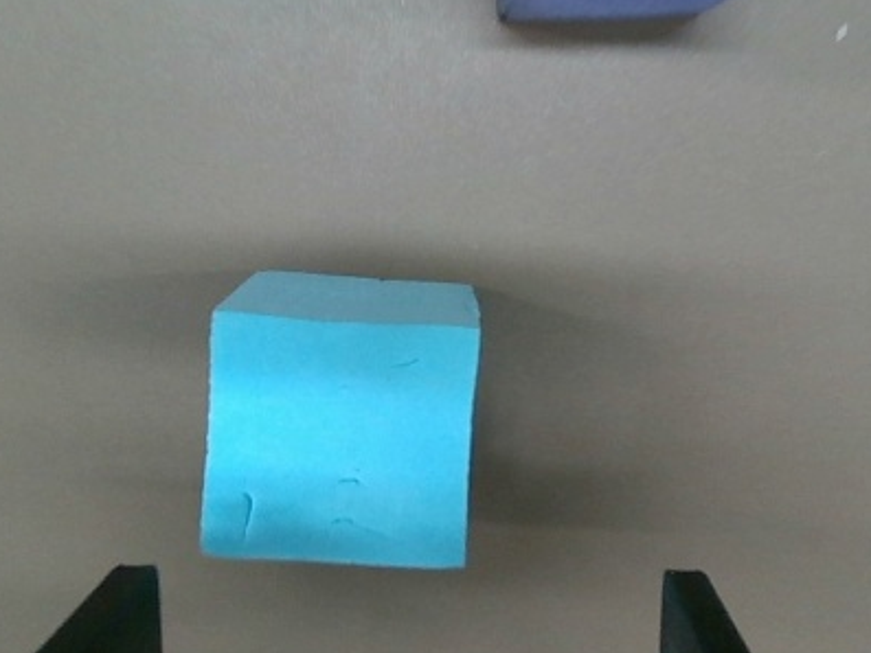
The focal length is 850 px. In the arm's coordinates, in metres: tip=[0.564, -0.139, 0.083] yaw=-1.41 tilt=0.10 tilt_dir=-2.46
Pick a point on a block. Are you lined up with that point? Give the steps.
Block: pixel (341, 399)
Where the gripper would land: (416, 510)
Offset right in the image ~ -0.017 m
Offset up in the image ~ 0.027 m
Image right, in the arm's axes = (cos(yaw), sin(yaw)) = (cos(-1.41), sin(-1.41)) = (0.160, -0.987)
Image up, in the arm's axes = (-sin(yaw), cos(yaw)) = (0.987, 0.160)
Move = offset right * image right + offset up * image up = -0.017 * (0.160, -0.987) + 0.027 * (0.987, 0.160) = (0.024, 0.021) m
Target = tip + move = (0.564, -0.139) + (0.024, 0.021) = (0.588, -0.118) m
Length of the move = sqrt(0.024**2 + 0.021**2) = 0.032 m
Lined up (within 0.02 m)? 0.032 >= 0.02, so no
